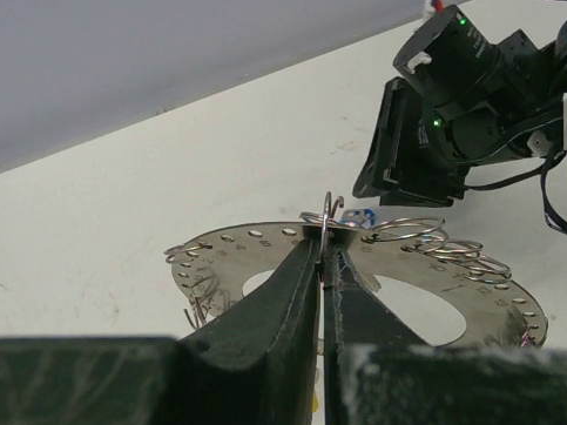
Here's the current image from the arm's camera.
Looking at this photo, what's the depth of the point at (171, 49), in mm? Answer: 713 millimeters.
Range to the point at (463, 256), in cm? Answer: Depth: 14.8 centimeters.
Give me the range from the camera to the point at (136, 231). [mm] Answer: Approximately 569 millimeters.
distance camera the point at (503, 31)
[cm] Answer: 73.5 centimeters.
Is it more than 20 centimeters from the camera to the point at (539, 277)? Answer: yes
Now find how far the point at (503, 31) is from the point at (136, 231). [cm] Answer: They're about 59.9 centimeters apart.
